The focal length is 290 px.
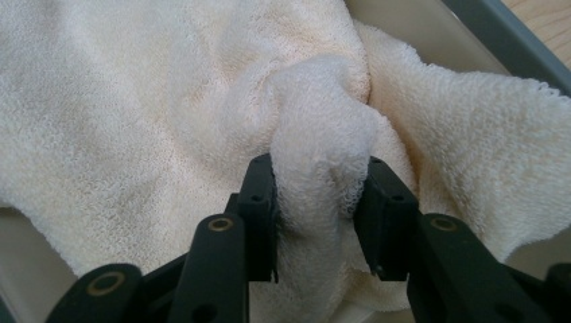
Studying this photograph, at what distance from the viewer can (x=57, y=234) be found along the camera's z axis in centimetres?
10.1

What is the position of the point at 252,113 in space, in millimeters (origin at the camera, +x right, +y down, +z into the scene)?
(-11, -17, 101)

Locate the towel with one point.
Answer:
(323, 167)

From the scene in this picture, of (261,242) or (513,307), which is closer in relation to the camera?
(513,307)

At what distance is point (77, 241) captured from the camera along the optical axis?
101 millimetres

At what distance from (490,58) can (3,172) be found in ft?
0.540

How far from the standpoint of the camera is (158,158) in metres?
0.121

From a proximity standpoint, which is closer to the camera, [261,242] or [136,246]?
[261,242]

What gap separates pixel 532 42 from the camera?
8.7 centimetres

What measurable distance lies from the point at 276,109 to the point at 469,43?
7.2 cm

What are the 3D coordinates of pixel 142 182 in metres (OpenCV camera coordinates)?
(-0.057, 0.008, 0.115)

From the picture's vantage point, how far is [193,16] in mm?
132

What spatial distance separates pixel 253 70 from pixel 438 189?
3.04 inches

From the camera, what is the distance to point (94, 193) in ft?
0.346

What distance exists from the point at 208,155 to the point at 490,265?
96mm

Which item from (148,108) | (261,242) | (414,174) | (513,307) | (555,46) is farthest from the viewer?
(555,46)

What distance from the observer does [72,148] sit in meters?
0.107

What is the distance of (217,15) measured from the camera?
0.133 metres
